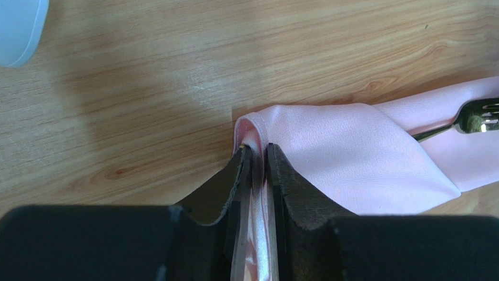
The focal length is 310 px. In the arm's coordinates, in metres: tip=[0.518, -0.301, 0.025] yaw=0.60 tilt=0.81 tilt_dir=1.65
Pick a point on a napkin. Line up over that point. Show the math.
Napkin: pixel (352, 160)
Spot straight below the gripper: (252, 147)
Error right in the picture ≈ 0.050 m
Error up in the picture ≈ -0.009 m
Picture right, in the arm's axes = (cos(yaw), sin(yaw)) = (cos(0.60), sin(0.60)) = (0.825, 0.565)
Picture up, in the arm's axes = (-sin(yaw), cos(yaw)) = (-0.565, 0.825)
Move = error right × picture right + error up × picture up = 0.050 × (0.825, 0.565) + (-0.009) × (-0.565, 0.825) = (0.046, 0.021) m
Target = tip + move = (0.518, -0.301) + (0.046, 0.021) = (0.564, -0.280) m
Length of the move = √(0.046² + 0.021²) = 0.051 m
Lined up before moving (within 0.02 m)? 0.051 ≥ 0.02, so no
